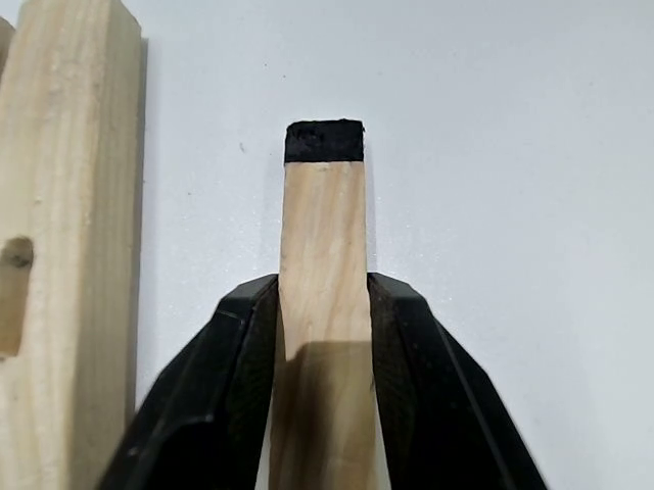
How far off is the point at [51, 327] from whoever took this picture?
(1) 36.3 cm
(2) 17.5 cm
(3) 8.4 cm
(3)
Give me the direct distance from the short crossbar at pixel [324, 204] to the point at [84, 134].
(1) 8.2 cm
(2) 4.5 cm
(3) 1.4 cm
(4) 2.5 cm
(1)
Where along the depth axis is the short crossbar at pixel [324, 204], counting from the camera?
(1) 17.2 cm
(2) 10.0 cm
(2)
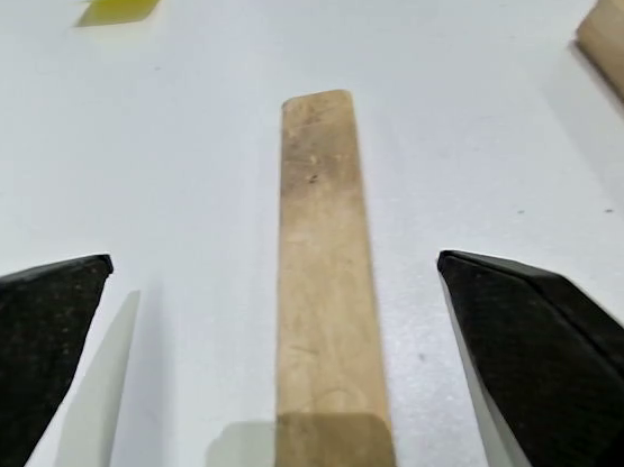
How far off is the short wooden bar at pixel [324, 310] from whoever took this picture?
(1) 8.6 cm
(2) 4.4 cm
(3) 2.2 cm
(1)
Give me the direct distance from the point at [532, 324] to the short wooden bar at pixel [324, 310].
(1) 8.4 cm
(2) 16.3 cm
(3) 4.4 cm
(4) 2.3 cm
(3)
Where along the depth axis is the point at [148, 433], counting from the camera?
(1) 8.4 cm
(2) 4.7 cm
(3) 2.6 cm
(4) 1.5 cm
(1)
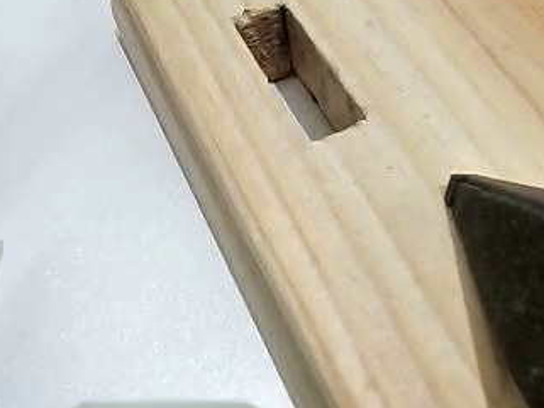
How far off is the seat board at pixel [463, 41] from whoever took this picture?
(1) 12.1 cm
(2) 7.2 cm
(1)
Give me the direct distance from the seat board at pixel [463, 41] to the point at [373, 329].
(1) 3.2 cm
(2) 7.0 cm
(2)
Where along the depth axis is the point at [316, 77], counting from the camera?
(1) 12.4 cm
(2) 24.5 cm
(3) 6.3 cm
(1)
